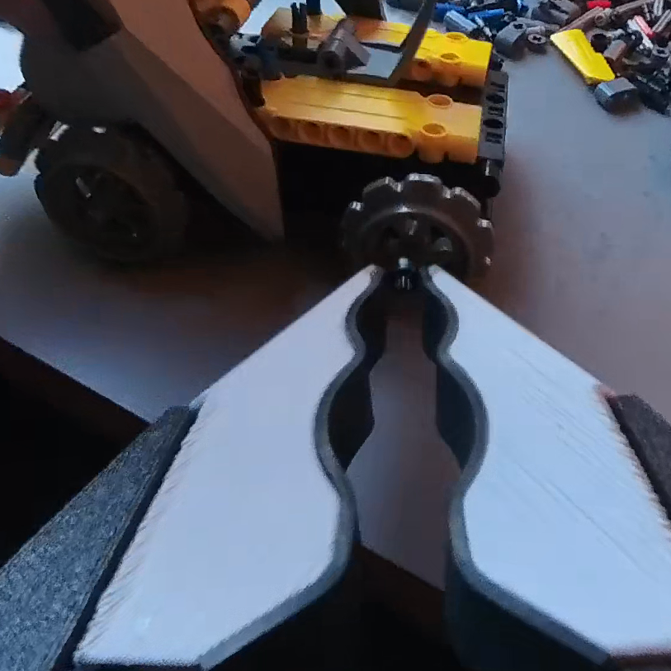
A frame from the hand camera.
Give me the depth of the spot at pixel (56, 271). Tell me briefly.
Maybe 195 millimeters.

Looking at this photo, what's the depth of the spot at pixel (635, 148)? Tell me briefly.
The camera is 232 millimeters from the spot at pixel (635, 148).

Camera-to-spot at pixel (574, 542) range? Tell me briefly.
72 millimeters or so.

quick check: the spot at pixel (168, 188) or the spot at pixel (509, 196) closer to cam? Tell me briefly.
That would be the spot at pixel (168, 188).

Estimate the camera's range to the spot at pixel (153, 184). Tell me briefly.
It's 177 millimeters away.

